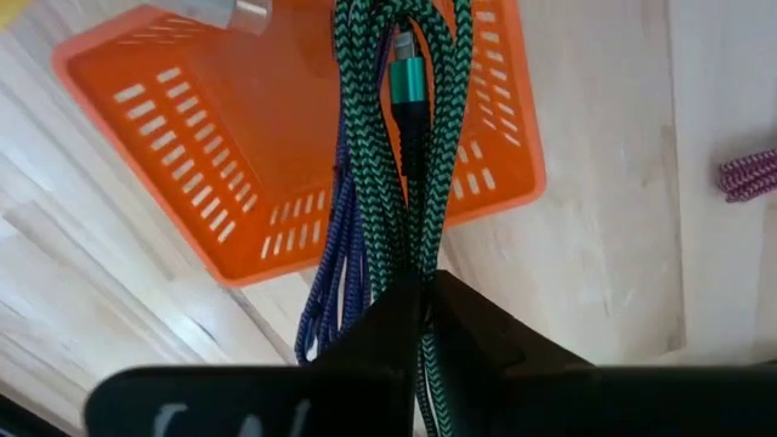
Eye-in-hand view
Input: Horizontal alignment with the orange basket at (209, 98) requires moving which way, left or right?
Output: Left.
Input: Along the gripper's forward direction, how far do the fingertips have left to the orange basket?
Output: 10.3 cm.
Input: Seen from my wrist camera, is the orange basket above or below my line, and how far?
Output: Up: 4.7 cm.
